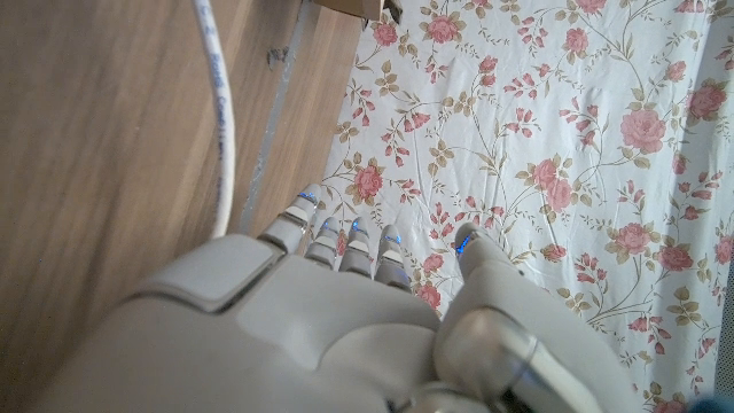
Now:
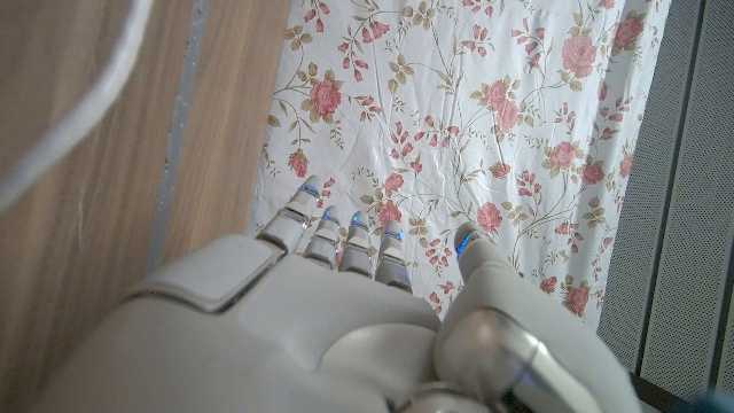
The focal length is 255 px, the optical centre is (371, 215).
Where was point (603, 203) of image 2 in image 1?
[696, 296]
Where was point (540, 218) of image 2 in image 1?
[608, 309]
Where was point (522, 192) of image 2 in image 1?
[582, 277]
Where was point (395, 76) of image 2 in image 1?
[435, 160]
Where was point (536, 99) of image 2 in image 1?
[592, 177]
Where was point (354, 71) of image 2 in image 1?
[396, 158]
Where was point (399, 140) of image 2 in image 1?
[439, 220]
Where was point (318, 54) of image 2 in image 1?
[363, 144]
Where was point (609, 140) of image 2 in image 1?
[695, 220]
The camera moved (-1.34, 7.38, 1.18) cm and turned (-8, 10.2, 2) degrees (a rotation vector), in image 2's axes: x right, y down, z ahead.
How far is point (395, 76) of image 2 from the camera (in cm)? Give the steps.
In image 1: (435, 160)
Lens distortion: small, but non-square pixels can throw off triangulation
Estimated depth ≈ 50.2 cm
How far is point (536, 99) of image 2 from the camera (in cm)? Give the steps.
In image 1: (592, 177)
Lens distortion: small, but non-square pixels can throw off triangulation
Estimated depth ≈ 56.0 cm
